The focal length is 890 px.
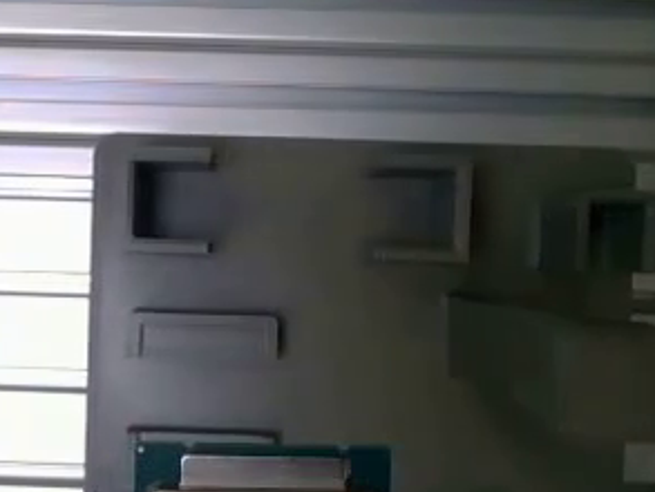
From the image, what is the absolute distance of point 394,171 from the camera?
1.114ft

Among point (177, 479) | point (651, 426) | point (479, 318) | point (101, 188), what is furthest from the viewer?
point (101, 188)

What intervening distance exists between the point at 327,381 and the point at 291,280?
0.141ft

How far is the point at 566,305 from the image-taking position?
14.68 inches

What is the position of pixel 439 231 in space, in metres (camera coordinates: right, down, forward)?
(0.041, -0.005, 0.347)

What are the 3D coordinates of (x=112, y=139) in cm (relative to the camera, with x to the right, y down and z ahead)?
(-8.7, -4.3, 35.0)

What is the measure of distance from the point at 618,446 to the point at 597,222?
0.093 m

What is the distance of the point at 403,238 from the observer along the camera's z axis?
1.192 feet

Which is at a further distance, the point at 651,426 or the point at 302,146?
the point at 302,146

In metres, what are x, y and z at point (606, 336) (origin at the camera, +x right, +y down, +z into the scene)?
(0.068, 0.022, 0.229)

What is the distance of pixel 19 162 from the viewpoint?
349mm

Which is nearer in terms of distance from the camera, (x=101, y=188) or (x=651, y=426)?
(x=651, y=426)

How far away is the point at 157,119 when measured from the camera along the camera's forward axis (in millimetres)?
356

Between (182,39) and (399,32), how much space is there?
0.088 m

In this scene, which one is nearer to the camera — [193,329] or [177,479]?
[177,479]

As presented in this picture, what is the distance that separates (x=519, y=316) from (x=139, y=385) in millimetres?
152

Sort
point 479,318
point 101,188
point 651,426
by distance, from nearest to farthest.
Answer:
1. point 651,426
2. point 479,318
3. point 101,188

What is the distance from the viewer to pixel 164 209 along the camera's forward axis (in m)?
0.350

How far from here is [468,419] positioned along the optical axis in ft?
1.204

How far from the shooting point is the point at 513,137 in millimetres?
375

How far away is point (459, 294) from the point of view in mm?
367

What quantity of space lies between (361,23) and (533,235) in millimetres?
110

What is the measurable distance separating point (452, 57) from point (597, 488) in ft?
0.607
